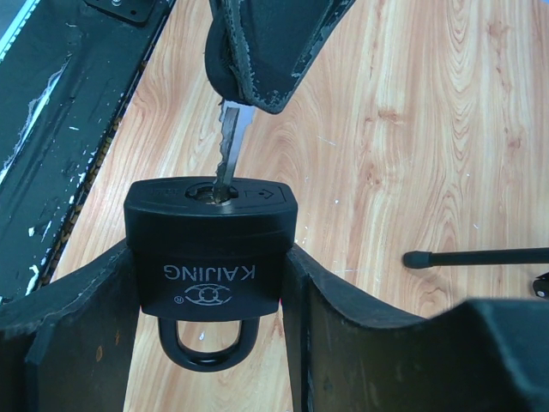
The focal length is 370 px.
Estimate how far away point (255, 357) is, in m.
0.326
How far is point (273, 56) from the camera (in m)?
0.098
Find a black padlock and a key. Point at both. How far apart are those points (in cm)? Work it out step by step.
Black padlock: pixel (208, 248), depth ≈ 11.7 cm
Key: pixel (237, 113), depth ≈ 11.0 cm
Gap in the image plane ≈ 4.2 cm
Depth gap = 11.7 − 11.0 = 0.7 cm
Distance = √(gap in the image plane² + depth gap²) = √(4.2² + 0.7²) = 4.3 cm
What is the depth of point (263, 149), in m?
0.390
